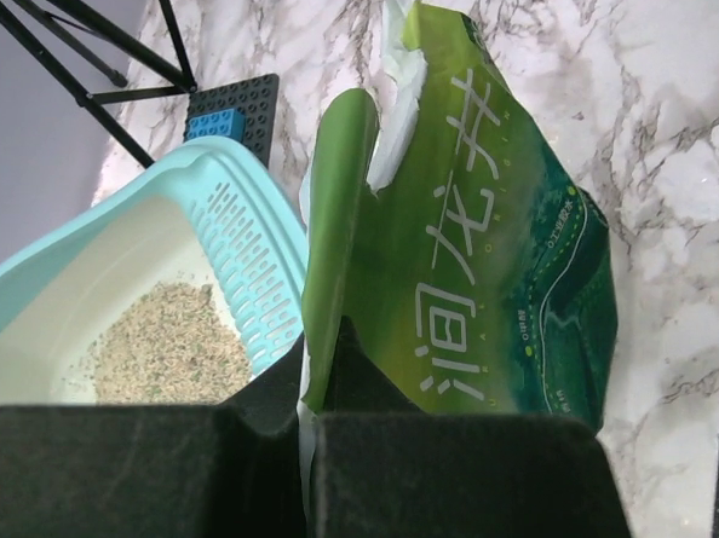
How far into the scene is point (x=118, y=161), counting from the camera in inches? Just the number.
24.9
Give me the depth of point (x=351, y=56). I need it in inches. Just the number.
19.1
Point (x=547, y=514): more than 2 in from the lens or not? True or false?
false
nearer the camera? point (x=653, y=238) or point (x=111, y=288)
point (x=653, y=238)
